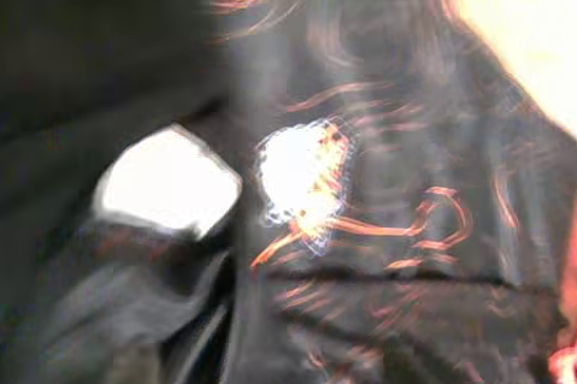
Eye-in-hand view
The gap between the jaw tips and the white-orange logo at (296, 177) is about 13 centimetres.
